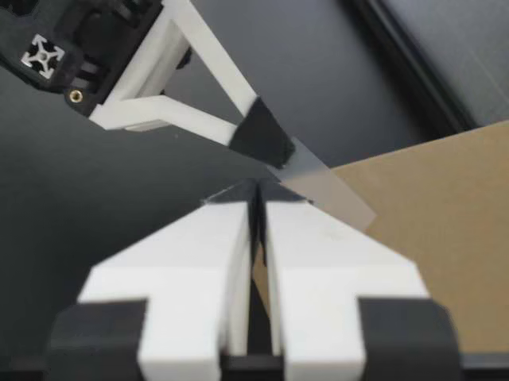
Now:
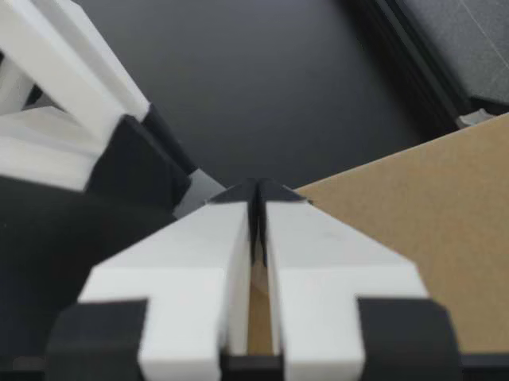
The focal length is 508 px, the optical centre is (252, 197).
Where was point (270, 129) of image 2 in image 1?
[317, 146]
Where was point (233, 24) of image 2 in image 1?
[288, 65]
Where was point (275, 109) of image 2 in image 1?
[322, 131]
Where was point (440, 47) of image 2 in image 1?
[455, 87]
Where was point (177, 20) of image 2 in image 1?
[245, 60]
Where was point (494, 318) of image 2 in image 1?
[494, 253]
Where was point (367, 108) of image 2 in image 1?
[395, 133]
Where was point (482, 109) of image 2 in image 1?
hidden
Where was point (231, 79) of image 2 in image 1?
[287, 107]
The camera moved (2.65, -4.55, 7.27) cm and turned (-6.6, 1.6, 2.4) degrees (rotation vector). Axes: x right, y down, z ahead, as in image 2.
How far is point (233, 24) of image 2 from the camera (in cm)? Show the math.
In image 1: (288, 65)
Lens distortion: small
With the camera's turn undone = (288, 65) rotated by (6.6, -1.6, -2.4) degrees = (268, -1)
Parallax in x = 268 − 233 = 35 px
Pixels from centre = 268 − 252 = 16 px
Depth = (focal length × move right − pixels from centre × move ahead) / parallax = (508 × 2.65 − 16 × 7.27) / 35 = (1346.2 − 116.32) / 35 = 1229.88 / 35 = 35.1 cm
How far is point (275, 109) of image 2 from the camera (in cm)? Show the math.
In image 1: (322, 131)
Lens distortion: small
With the camera's turn undone = (322, 131) rotated by (6.6, -1.6, -2.4) degrees = (305, 68)
Parallax in y = 68 − 109 = -41 px
Pixels from centre = 68 − 197 = -129 px
Depth = (focal length × move down − pixels from centre × move ahead) / parallax = (508 × (-4.55) − (-129) × 7.27) / (-41) = (-2311.4 − (-937.83)) / (-41) = -1373.57 / (-41) = 33.5 cm
